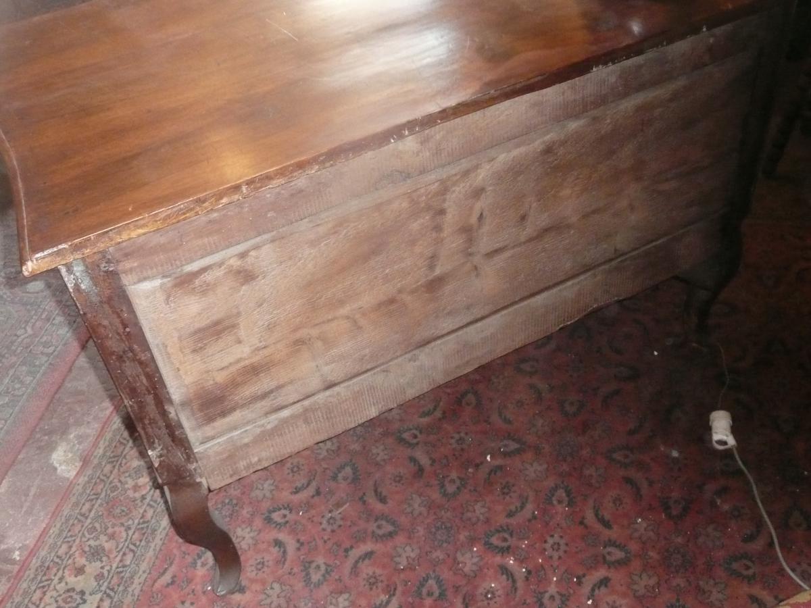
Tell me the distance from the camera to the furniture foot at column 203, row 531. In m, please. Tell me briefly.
Around 1.58m.

